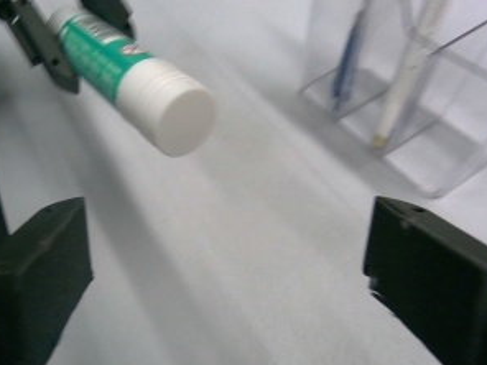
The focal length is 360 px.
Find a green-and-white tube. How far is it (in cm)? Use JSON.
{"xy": [165, 102], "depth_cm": 11.3}
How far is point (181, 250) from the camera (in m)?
0.222
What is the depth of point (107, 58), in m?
0.133
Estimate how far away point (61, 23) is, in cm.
16.0
